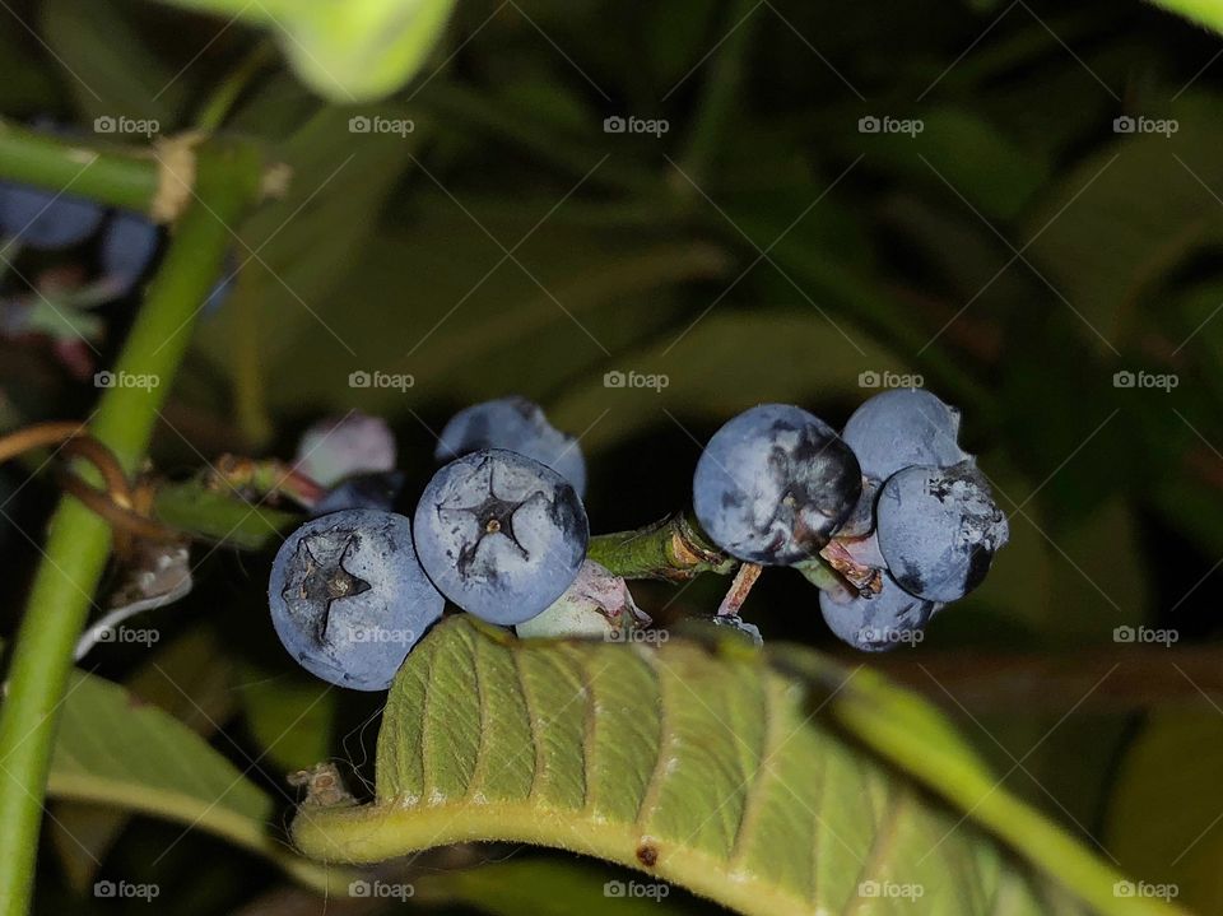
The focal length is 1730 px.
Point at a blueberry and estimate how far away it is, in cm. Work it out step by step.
Position in the image: (501, 534)
Endpoints: (435, 474), (563, 593)
Size in the image = √((563 − 435)² + (593 − 474)²) = 175 px
Physical size ≈ 1.5 cm
Distance from the camera = focal length × physical size ÷ size in the image = 1730 × 1.5 ÷ 175 = 14.8 cm
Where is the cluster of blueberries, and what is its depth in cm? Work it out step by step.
Position in the image: (539, 526)
Endpoints: (274, 562), (987, 496)
Size in the image = √((987 − 274)² + (562 − 496)²) = 716 px
Physical size ≈ 6.2 cm
Distance from the camera = focal length × physical size ÷ size in the image = 1730 × 6.2 ÷ 716 = 15.0 cm
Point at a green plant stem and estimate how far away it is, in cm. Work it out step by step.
Position in the image: (661, 551)
Endpoints: (587, 551), (738, 561)
Size in the image = √((738 − 587)² + (561 − 551)²) = 151 px
Physical size ≈ 1.3 cm
Distance from the camera = focal length × physical size ÷ size in the image = 1730 × 1.3 ÷ 151 = 14.9 cm
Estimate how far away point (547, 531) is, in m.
0.145
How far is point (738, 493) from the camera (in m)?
0.140
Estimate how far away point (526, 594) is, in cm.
14.5
